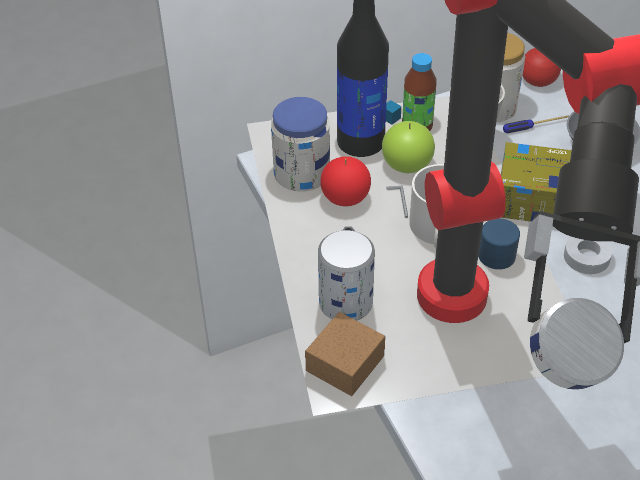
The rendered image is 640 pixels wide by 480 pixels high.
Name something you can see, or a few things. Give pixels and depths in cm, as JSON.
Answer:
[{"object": "bottle", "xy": [420, 91], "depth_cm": 160.7}]

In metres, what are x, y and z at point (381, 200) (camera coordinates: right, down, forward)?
(0.092, -0.059, 1.570)

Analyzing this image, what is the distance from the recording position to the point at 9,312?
2.635m

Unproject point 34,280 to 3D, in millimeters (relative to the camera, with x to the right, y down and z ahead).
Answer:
(-739, 105, 2708)

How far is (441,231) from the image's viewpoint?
4.350 feet

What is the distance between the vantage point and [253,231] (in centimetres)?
229.2

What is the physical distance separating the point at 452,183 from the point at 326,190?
12.33 inches

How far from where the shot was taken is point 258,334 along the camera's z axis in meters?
2.552

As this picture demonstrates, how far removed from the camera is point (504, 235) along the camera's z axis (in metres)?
1.448

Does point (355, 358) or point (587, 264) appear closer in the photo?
point (355, 358)

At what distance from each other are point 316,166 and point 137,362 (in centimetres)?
114.2

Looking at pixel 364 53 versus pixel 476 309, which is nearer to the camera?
pixel 476 309

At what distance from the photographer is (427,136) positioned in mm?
1570

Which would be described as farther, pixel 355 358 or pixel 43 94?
pixel 43 94

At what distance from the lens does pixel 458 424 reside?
1299mm

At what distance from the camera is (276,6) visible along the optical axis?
1905mm

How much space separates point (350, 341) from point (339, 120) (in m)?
0.419

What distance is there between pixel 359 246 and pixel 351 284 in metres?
0.051
